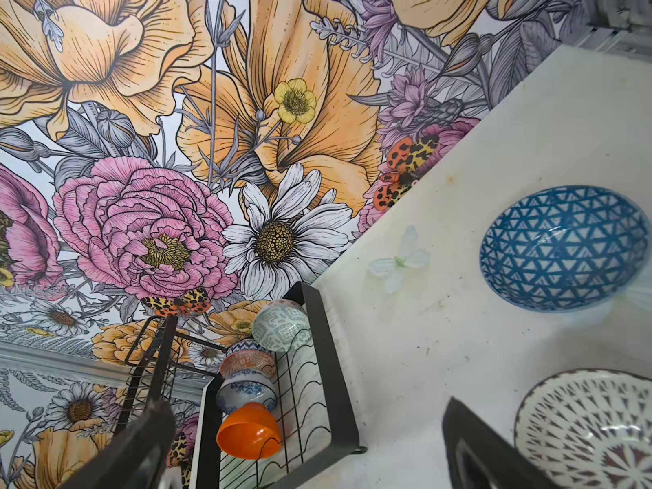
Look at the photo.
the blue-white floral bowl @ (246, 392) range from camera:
19.5 in.
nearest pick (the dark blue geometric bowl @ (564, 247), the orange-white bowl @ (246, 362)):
The dark blue geometric bowl.
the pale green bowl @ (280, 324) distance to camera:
21.7 in.
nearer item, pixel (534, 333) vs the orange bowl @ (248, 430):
Pixel (534, 333).
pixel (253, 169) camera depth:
18.5 in.
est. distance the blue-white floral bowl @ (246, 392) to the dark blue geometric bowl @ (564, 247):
20.0 in.
